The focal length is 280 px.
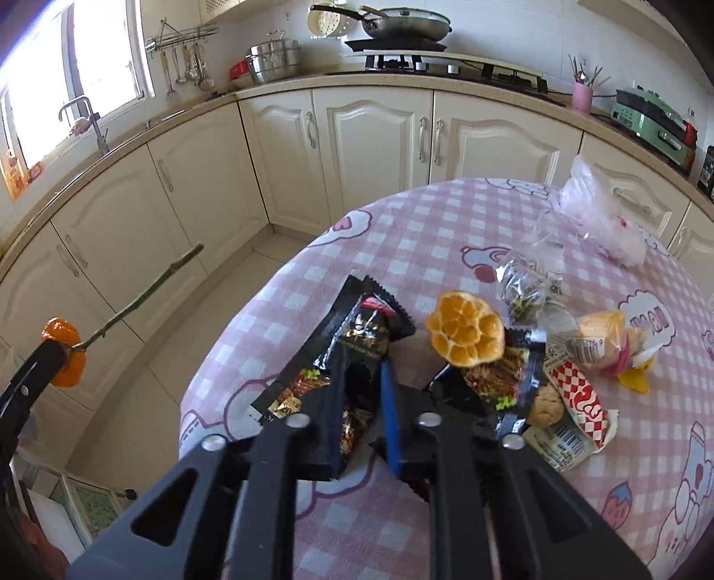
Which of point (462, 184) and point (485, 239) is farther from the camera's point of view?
point (462, 184)

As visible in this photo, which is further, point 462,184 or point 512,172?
point 512,172

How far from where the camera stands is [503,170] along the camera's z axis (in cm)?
61.3

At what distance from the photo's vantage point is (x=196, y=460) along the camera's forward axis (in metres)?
0.054

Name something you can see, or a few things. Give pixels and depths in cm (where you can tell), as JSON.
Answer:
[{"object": "white plastic bag", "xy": [598, 213]}, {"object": "red-and-white wrapper", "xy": [576, 397], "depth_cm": 9.6}, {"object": "black snack wrapper", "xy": [353, 338], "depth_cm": 12.1}, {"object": "yellow-pink wrapper", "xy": [612, 338]}, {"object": "pink checked table", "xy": [424, 231], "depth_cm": 20.1}, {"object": "crumpled clear bag", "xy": [531, 276]}]

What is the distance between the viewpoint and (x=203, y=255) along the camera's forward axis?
1052 millimetres

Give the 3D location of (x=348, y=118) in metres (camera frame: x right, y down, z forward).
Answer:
(-0.037, -0.566, 0.731)

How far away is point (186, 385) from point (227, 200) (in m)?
0.789

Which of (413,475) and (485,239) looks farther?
(485,239)

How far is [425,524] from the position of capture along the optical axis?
0.082 m

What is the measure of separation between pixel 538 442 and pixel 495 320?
0.064 metres

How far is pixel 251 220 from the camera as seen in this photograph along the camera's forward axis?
123.2 cm

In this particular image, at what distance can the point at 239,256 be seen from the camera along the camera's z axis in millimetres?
1249

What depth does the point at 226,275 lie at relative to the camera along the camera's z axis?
1220 mm

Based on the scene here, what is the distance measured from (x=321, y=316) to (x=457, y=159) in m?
0.714

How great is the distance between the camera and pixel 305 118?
2.618 feet

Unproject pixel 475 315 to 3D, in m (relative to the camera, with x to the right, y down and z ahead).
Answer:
(0.055, 0.008, 0.123)

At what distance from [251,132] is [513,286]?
120.1cm
